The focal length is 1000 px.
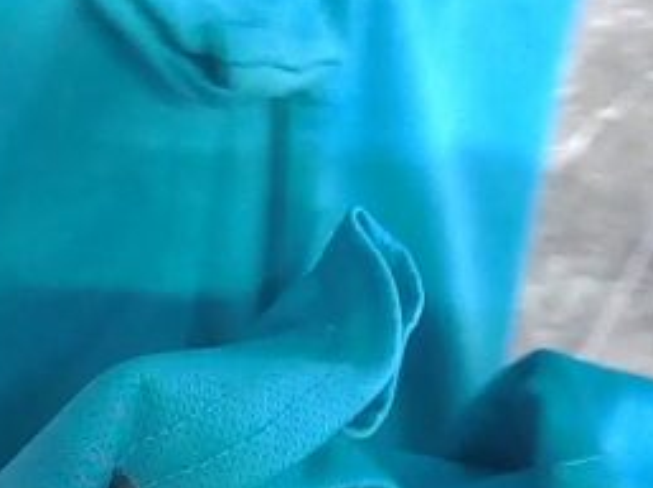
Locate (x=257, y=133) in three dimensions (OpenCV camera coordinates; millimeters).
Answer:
(-17, -26, 241)

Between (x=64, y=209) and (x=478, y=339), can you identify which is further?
(x=478, y=339)

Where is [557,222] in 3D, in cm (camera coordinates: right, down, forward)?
(7.1, -0.6, 33.6)

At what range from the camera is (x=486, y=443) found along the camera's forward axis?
21.1cm

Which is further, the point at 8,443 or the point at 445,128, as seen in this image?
the point at 445,128

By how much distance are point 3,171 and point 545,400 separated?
0.12m

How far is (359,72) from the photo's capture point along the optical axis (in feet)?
0.82

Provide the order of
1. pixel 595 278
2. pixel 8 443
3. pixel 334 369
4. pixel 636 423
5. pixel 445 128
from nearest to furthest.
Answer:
pixel 334 369 → pixel 636 423 → pixel 8 443 → pixel 445 128 → pixel 595 278

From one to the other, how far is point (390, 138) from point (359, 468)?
121mm

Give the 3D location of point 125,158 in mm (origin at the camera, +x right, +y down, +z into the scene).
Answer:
(-45, -19, 222)

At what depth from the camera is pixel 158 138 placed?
0.740ft

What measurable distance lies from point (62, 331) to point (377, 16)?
104 millimetres

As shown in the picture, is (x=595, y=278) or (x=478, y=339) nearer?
(x=478, y=339)

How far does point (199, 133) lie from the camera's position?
0.23m

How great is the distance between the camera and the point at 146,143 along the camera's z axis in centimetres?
22.4

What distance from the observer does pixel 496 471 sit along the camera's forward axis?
0.676 feet

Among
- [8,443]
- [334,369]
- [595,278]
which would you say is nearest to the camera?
[334,369]

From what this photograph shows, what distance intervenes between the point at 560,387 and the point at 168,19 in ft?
0.34

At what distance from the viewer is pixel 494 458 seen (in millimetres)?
209

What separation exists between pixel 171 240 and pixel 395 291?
0.211 feet

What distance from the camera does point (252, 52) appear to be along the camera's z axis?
0.697 feet

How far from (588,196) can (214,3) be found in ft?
0.58

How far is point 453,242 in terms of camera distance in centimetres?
28.7
